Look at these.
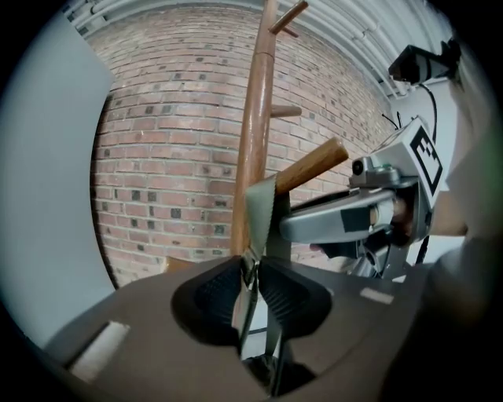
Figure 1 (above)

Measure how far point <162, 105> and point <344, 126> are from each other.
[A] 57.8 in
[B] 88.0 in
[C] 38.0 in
C
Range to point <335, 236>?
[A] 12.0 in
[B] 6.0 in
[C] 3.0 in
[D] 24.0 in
C
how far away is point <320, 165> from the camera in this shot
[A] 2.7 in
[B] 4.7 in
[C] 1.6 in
A
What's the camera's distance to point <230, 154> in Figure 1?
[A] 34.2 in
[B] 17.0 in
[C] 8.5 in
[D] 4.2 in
B
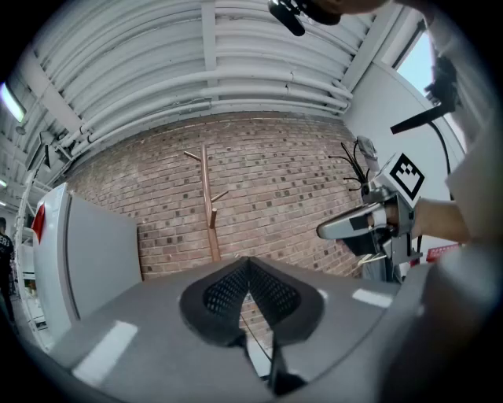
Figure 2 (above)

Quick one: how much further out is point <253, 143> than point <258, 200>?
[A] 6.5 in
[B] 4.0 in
A
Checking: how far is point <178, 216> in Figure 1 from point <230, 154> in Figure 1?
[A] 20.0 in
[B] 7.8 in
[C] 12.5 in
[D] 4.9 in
C
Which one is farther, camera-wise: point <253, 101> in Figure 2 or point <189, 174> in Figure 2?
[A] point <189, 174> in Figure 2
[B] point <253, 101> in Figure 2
B
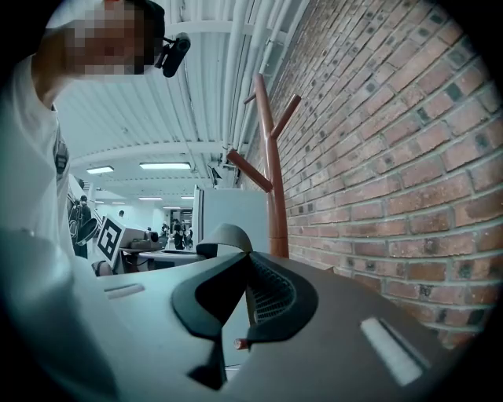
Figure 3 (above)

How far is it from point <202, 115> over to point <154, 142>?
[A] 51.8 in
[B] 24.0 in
A
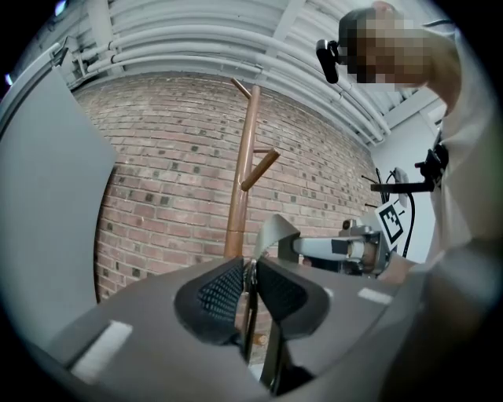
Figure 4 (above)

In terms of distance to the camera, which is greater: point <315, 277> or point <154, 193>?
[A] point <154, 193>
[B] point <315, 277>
A
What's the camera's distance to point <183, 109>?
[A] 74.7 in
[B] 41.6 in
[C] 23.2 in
C
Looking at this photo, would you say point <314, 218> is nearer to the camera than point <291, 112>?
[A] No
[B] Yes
B
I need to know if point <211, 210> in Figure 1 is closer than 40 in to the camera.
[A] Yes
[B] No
A
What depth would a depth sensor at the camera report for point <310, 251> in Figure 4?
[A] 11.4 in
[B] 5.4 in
B
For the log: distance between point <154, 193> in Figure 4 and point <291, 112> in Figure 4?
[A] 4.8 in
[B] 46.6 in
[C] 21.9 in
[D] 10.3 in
B
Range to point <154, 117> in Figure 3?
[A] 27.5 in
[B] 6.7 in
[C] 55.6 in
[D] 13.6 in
C
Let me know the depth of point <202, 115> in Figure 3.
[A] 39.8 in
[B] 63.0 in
B
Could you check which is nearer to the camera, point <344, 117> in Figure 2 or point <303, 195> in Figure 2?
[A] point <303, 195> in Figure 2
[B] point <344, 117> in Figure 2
A
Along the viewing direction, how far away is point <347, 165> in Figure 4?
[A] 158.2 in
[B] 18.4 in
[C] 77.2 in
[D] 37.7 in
D
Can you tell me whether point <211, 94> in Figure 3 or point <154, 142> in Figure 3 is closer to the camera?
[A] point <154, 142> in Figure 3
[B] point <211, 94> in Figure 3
B
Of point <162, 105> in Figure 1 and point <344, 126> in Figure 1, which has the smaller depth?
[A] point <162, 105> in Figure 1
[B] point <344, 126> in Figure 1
A
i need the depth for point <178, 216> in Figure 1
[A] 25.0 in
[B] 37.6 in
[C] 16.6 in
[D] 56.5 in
C
